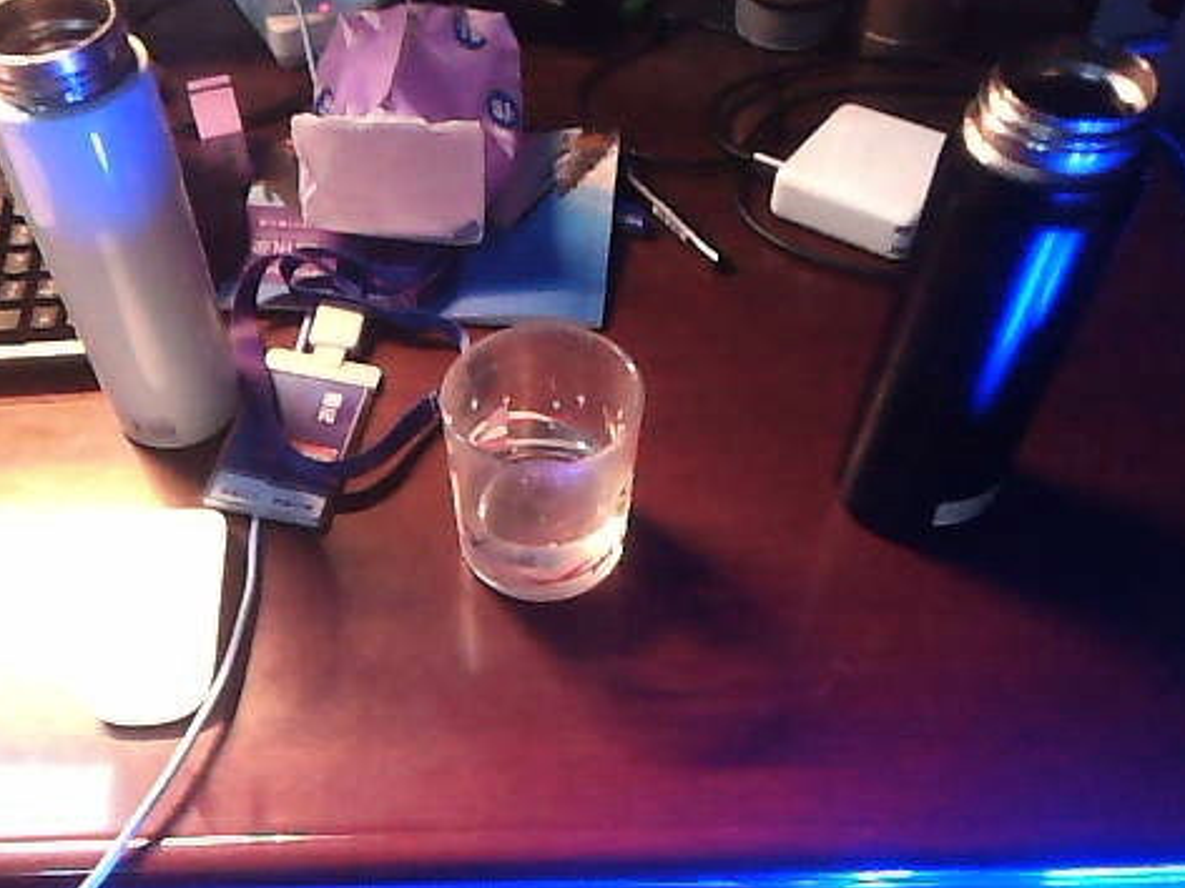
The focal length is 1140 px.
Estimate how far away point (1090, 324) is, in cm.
56.8
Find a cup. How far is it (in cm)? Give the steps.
Pixel: (543, 405)
Opposite edges: (541, 322), (541, 600)
Size in the image = 600 − 322 = 278 px
Actual size ≈ 11.7 cm
Distance from the camera = focal length × actual size / size in the image = 1140 × 11.7 / 278 = 48.0 cm
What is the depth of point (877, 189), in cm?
59.3
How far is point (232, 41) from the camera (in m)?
0.782
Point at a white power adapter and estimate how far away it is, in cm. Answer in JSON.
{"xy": [854, 181], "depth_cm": 59.8}
